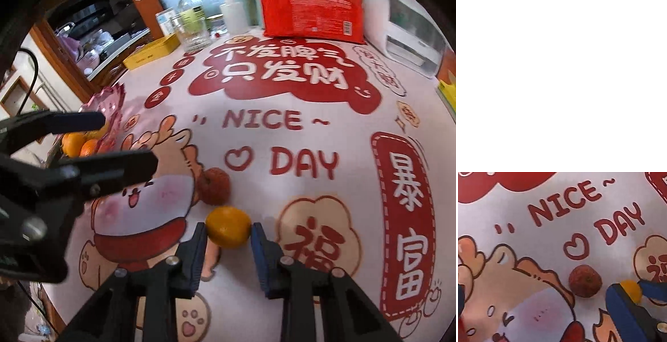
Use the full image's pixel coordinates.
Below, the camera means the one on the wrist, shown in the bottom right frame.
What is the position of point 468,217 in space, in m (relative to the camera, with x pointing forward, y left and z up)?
(0.218, 0.114, 0.047)

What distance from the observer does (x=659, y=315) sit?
0.200 metres

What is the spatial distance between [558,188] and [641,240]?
122mm

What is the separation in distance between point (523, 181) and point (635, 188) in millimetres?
153

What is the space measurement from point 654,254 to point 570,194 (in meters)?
0.128

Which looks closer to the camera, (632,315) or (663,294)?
(632,315)

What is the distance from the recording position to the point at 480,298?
0.192 m

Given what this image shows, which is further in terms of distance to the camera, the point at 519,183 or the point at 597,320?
the point at 519,183

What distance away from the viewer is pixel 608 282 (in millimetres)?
207

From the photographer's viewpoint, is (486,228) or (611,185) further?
(611,185)

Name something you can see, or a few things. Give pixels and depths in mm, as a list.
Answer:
- red fruit [584, 281]: 182 mm

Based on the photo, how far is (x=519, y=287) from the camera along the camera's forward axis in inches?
7.84

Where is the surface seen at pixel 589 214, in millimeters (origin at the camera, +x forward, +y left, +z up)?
(230, -33, 49)

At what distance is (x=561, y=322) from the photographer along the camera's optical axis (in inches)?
7.54

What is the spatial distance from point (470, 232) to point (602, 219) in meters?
0.158

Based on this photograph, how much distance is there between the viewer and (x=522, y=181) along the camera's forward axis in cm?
23.9

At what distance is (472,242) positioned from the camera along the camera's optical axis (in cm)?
20.9

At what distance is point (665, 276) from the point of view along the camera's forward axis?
0.702ft
